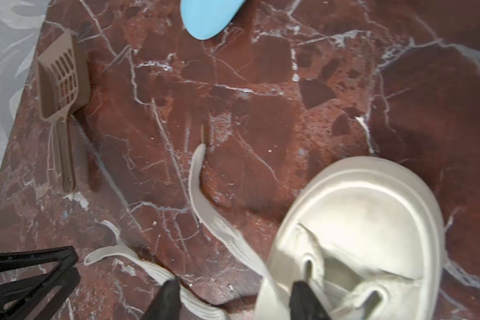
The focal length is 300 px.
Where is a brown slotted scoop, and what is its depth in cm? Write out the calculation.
Location: (61, 93)
Edges: (60, 36), (71, 190)
Span in pixels = √((71 − 60)² + (190 − 36)²) = 154 px
Physical span ≈ 19.7 cm
Depth = focal length × physical span ÷ span in pixels = 300 × 19.7 ÷ 154 = 38.4 cm
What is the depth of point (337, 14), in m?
0.24
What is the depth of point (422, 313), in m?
0.16
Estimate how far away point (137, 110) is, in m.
0.34
